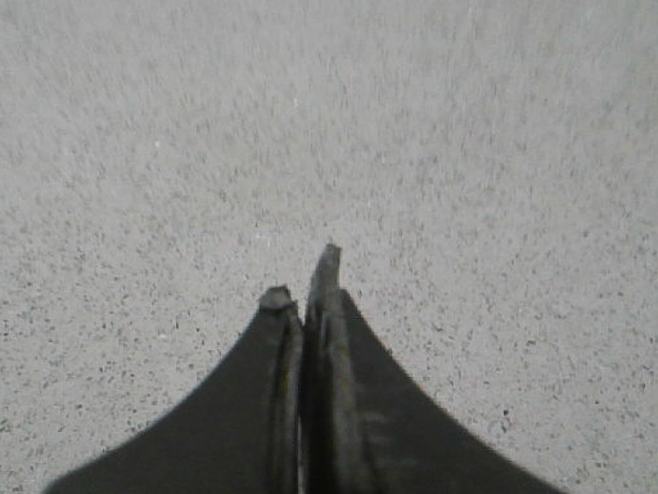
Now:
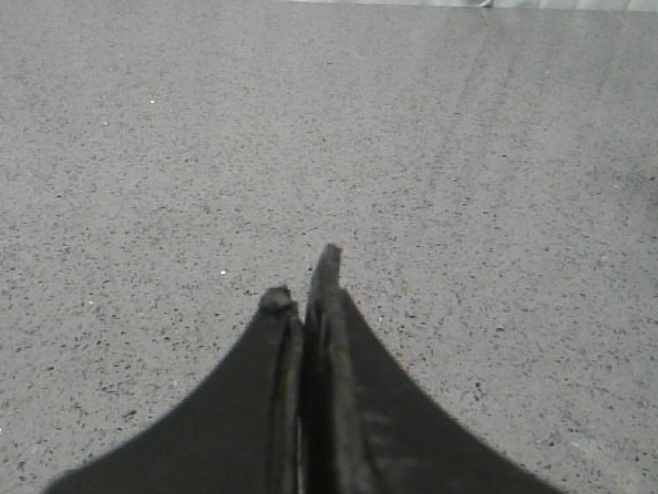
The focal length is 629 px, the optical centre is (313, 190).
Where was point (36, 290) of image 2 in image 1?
[56, 309]
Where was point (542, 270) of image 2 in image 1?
[579, 263]
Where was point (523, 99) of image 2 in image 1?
[570, 16]
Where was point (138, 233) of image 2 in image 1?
[153, 231]
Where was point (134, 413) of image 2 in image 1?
hidden
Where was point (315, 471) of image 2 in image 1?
on the gripper
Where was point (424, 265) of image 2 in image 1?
[453, 261]
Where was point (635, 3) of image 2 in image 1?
out of view
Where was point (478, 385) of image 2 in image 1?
[506, 413]
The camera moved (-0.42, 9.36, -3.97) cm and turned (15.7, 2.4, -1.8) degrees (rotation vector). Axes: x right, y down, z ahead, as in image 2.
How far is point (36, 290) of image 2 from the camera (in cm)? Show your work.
Same point in image 1: (56, 309)
Lens distortion: small
With the camera's turn undone = (56, 309) rotated by (-15.7, -2.4, 1.8) degrees = (-9, 497)
Shift in y = 497 - 290 = 207 px
Pixels from centre = 497 - 190 = 307 px
Depth = (focal length * move down - pixels from centre * move ahead) / shift = (629 * 9.36 - 307 * (-3.97)) / 207 = (5887.44 - (-1218.79)) / 207 = 7106.23 / 207 = 34.3 cm
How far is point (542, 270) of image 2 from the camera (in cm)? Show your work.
Same point in image 1: (579, 263)
Lens distortion: small
With the camera's turn undone = (579, 263) rotated by (-15.7, -2.4, 1.8) degrees = (562, 454)
Shift in y = 454 - 270 = 184 px
Pixels from centre = 454 - 190 = 264 px
Depth = (focal length * move down - pixels from centre * move ahead) / shift = (629 * 9.36 - 264 * (-3.97)) / 184 = (5887.44 - (-1048.08)) / 184 = 6935.52 / 184 = 37.7 cm
